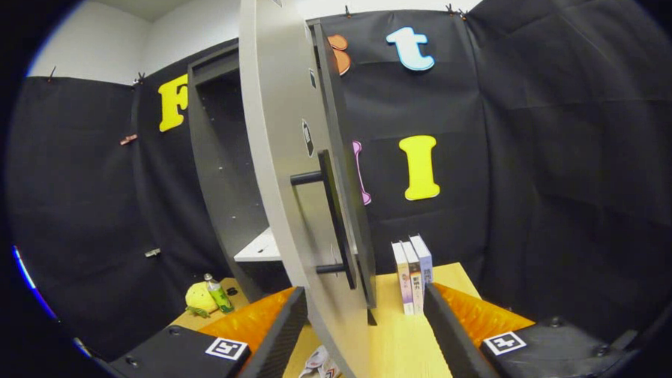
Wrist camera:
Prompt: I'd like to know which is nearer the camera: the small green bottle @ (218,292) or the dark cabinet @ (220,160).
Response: The dark cabinet.

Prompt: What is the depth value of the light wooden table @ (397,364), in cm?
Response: 44.9 cm.

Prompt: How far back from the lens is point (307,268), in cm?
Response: 20.2 cm.

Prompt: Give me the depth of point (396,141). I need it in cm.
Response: 99.1 cm.

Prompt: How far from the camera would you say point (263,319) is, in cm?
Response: 10.3 cm.

